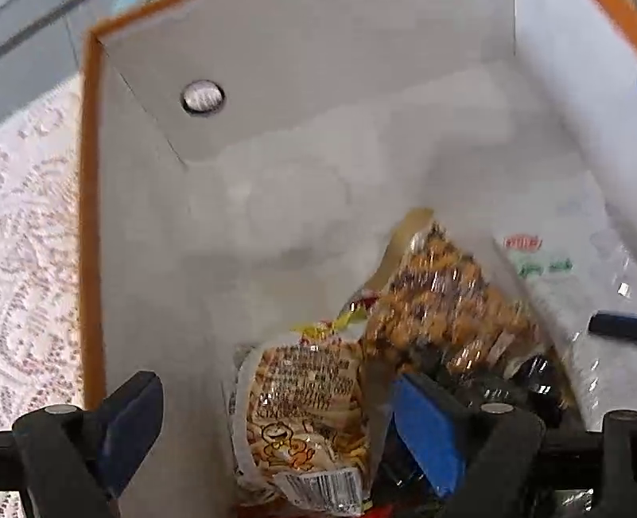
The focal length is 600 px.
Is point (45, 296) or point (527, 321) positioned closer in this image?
point (527, 321)

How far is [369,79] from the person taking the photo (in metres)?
0.32

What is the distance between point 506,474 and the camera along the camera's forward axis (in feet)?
0.27

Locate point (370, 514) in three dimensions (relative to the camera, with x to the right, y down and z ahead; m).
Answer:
(0.020, 0.092, 0.201)

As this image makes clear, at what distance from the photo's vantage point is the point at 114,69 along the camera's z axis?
261 millimetres

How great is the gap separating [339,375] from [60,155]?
0.28 metres

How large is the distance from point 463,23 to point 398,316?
162mm

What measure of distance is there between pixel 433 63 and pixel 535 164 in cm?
8.1

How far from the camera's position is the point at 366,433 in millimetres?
214

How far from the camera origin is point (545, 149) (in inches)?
11.48

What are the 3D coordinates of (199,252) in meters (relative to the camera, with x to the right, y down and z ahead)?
(-0.063, -0.003, 0.310)

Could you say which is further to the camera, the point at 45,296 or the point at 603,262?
the point at 45,296

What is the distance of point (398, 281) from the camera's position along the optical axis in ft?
0.84

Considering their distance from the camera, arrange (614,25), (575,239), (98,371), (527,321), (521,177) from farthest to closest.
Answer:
(521,177) > (575,239) > (527,321) > (614,25) > (98,371)

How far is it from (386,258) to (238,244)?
8.4cm

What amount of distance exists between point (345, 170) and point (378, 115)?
0.04 m

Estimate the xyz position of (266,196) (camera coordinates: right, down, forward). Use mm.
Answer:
(-28, -33, 318)

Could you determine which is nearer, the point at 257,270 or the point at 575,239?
the point at 575,239

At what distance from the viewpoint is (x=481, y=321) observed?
0.24 metres

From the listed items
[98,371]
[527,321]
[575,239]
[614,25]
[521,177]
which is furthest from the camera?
[521,177]

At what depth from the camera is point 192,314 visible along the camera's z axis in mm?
270

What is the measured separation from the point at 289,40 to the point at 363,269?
11.9cm

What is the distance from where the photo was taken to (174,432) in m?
0.21
